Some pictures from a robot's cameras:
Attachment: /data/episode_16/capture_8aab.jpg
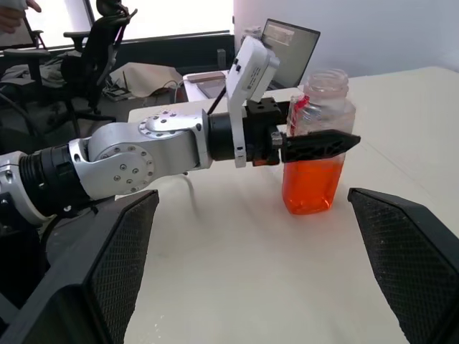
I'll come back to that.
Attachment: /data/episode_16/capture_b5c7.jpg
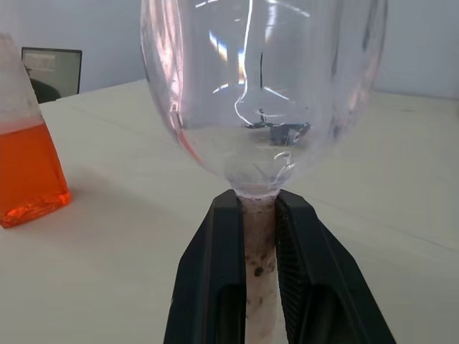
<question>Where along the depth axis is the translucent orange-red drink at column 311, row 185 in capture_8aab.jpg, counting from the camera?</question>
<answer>29.4 centimetres.</answer>
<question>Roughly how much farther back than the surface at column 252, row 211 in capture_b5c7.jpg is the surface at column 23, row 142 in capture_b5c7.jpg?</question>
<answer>12.7 centimetres.</answer>
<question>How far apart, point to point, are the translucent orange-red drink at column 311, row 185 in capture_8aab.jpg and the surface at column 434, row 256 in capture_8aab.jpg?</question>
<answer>23.6 centimetres.</answer>
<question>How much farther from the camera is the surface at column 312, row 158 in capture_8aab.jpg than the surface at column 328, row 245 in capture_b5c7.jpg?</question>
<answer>19.2 centimetres.</answer>
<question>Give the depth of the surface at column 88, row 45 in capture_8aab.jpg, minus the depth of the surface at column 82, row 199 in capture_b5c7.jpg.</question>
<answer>146.6 centimetres.</answer>
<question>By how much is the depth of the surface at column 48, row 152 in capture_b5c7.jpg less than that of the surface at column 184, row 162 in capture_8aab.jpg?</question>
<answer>3.9 centimetres.</answer>
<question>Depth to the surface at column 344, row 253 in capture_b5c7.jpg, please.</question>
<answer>6.5 centimetres.</answer>
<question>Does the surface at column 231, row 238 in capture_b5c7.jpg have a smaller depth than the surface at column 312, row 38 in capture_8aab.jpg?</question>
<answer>Yes.</answer>
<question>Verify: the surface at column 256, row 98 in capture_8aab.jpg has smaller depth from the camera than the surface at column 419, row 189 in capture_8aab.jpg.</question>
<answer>Yes.</answer>
